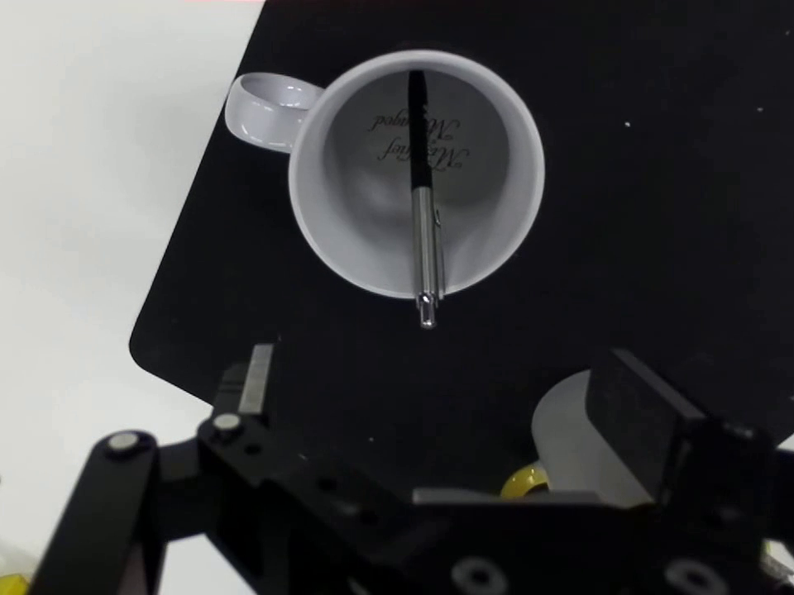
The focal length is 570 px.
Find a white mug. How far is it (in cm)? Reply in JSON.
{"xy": [357, 209], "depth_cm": 28.1}
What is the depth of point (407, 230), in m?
0.278
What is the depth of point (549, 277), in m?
0.307
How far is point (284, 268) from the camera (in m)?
0.331
